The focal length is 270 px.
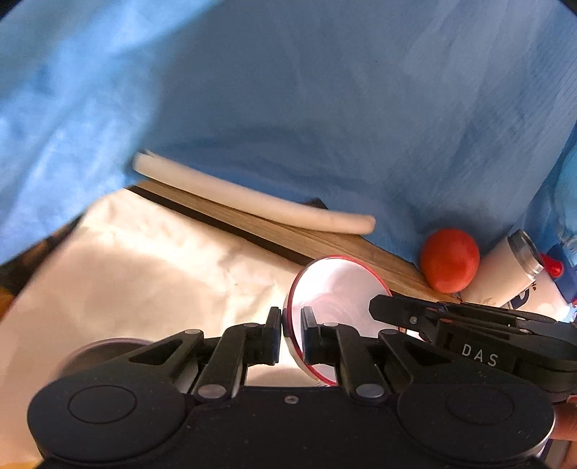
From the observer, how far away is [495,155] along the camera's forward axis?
7.62 inches

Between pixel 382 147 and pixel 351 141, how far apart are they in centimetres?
3.1

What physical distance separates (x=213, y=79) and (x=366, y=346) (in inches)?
8.38

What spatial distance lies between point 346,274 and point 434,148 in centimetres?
16.3

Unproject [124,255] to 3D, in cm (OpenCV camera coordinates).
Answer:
(-16.1, 0.9, 22.6)

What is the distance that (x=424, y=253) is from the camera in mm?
269

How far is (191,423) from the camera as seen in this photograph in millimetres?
46

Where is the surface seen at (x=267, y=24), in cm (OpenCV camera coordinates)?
(-1.8, -16.7, 15.3)

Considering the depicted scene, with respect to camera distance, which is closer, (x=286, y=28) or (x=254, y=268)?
(x=286, y=28)

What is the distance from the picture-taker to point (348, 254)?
0.252m

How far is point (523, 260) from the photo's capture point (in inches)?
8.24

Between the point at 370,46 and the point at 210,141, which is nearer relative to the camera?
the point at 370,46

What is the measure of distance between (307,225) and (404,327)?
0.125m

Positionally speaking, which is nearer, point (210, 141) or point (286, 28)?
point (286, 28)

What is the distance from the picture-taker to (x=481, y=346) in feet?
0.307

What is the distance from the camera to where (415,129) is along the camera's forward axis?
0.220 meters

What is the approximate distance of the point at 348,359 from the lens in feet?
0.248
